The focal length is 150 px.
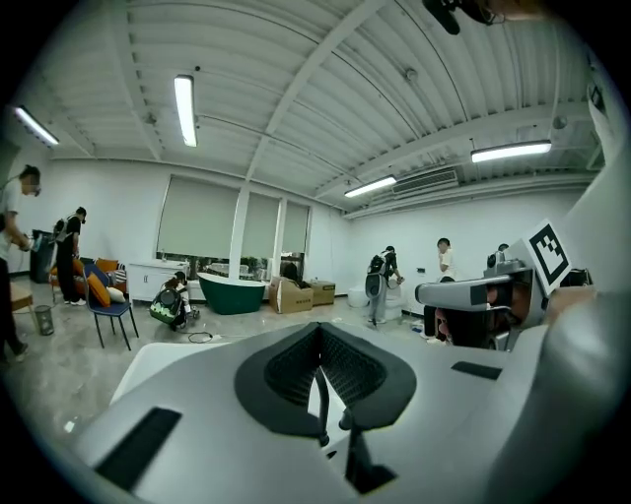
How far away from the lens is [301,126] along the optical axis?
1.646 meters

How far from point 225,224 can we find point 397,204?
12.259 ft

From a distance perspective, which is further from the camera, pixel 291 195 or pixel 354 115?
pixel 291 195

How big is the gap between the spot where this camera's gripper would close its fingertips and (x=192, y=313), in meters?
2.807

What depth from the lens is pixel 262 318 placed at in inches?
92.31

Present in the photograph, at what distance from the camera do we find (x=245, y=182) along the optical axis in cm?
290.9

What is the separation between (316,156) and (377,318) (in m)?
2.983

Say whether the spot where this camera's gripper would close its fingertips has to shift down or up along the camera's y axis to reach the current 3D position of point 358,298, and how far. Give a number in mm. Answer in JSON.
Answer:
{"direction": "down", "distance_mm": 1052}

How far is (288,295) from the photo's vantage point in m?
2.712

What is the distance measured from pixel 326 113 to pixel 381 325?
10.945 ft

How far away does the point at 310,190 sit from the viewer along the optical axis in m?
3.533

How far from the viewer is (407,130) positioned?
1.441m

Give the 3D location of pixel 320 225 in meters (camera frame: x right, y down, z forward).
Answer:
(0.108, -0.693, 3.982)

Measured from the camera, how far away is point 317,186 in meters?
3.423

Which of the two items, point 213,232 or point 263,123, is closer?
point 263,123

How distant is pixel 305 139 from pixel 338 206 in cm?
229.5

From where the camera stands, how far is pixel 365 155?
83.62 inches

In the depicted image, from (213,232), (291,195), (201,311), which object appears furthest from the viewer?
(291,195)

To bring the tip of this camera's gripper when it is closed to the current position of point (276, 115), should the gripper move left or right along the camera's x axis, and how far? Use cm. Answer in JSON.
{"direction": "left", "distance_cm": 46.6}

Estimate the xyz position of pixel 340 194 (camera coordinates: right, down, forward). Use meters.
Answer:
(0.608, -1.467, 3.649)

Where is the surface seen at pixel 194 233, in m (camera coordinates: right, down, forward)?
(-2.420, -0.351, 2.457)

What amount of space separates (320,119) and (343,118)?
0.284 meters

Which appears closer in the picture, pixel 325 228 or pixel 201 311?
pixel 201 311

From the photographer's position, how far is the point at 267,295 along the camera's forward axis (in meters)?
3.095

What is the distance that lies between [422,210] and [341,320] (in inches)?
115.49

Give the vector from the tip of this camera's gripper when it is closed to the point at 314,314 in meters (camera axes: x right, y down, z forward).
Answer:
(-0.065, 1.196, 2.691)

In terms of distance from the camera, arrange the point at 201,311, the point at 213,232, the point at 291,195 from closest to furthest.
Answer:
the point at 201,311, the point at 213,232, the point at 291,195
